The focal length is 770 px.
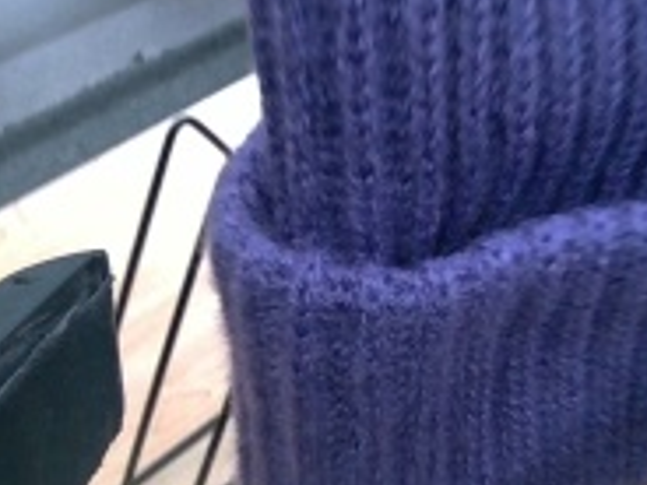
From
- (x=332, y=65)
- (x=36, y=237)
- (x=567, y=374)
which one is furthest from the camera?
(x=36, y=237)

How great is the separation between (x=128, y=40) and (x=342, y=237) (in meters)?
1.608

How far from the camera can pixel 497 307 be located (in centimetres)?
10.7

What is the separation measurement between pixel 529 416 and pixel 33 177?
1338 millimetres

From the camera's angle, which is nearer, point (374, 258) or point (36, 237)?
point (374, 258)

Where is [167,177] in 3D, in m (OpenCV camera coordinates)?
(-0.097, -0.041, 0.484)

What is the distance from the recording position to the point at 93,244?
0.447m

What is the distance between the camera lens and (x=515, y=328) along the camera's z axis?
0.110 metres

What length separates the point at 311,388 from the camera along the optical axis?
0.368ft

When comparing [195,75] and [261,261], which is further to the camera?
[195,75]

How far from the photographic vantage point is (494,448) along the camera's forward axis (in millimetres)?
120

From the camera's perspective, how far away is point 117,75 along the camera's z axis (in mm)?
1529

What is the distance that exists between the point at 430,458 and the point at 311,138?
0.054 meters

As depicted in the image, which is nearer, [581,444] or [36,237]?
[581,444]

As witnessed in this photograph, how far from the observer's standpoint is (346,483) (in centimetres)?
11.9

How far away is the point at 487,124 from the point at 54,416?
0.063m

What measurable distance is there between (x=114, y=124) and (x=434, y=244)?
4.606 feet

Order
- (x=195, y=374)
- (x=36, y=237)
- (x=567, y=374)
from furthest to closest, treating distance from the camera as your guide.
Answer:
(x=36, y=237)
(x=195, y=374)
(x=567, y=374)

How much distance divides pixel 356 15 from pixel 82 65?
1569mm

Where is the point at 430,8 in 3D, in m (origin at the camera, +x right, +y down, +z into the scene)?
(0.013, -0.029, 0.092)

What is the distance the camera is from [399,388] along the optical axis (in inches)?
4.36

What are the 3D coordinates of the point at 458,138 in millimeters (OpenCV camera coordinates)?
(18, -14, 102)

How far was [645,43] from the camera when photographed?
0.103m
